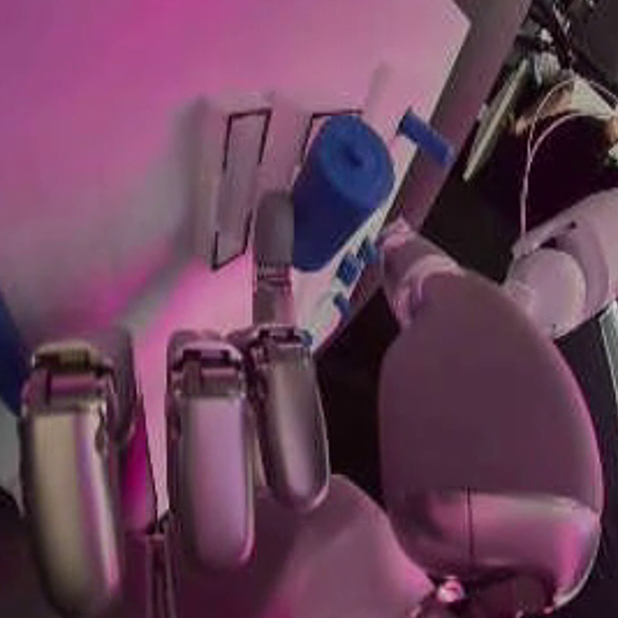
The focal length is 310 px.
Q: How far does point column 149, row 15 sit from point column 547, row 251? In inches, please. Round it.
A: 15 inches.
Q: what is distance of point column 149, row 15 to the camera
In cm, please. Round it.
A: 6 centimetres.
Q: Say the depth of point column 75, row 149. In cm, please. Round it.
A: 6 centimetres.
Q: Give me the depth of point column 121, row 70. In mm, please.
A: 62 millimetres.
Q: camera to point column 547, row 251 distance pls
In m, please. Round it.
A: 0.29 metres.
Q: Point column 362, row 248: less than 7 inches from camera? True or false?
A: False.
